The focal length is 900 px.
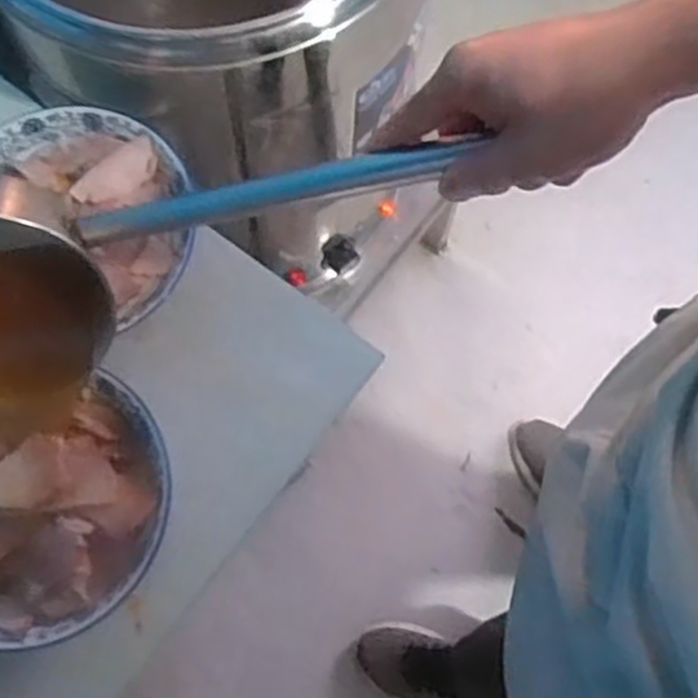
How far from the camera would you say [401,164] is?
1.592ft

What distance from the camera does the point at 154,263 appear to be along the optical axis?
707mm

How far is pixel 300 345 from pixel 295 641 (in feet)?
2.87

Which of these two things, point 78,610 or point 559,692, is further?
point 78,610

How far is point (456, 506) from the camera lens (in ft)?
5.05

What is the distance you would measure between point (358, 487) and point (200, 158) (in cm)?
77.2

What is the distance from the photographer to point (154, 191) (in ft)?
2.35

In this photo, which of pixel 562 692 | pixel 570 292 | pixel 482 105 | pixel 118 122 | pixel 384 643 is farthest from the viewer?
pixel 570 292

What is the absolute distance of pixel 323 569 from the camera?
1.50 m

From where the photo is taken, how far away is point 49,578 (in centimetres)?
63.2

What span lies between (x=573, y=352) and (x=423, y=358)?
0.836ft

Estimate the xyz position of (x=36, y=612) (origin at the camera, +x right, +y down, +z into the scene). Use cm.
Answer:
(-22.5, 19.0, 64.1)

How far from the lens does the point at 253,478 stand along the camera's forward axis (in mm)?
734

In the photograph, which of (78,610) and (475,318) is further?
(475,318)

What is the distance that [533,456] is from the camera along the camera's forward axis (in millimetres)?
1545

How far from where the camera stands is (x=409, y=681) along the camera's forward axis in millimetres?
1382

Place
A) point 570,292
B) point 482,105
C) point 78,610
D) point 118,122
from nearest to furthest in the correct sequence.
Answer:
point 482,105, point 78,610, point 118,122, point 570,292

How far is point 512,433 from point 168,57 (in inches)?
40.09

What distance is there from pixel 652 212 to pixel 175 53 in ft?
3.30

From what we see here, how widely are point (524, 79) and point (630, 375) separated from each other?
226mm

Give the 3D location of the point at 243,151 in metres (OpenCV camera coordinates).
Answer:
(-0.106, -0.199, 0.898)

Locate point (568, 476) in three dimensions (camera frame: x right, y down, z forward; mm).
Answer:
(124, 72, 524)

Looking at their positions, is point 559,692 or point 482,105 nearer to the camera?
point 482,105
